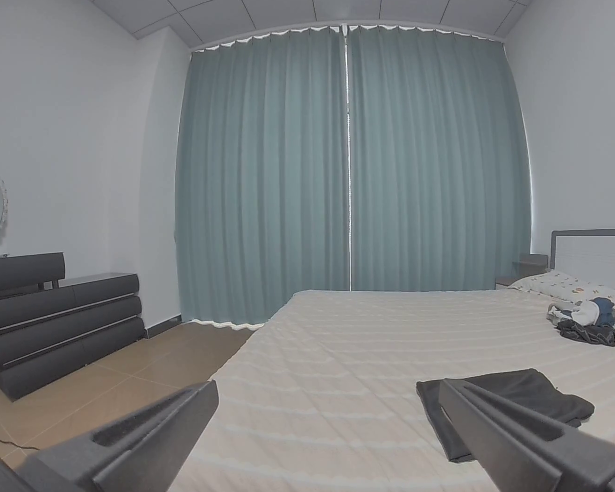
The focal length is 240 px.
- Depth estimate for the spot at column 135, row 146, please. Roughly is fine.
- 1.8 m
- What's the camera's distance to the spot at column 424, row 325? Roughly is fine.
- 0.9 m
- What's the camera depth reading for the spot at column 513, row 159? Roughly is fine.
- 1.7 m
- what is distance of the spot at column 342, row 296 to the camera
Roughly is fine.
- 1.5 m
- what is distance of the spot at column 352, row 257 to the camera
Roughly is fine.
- 2.0 m
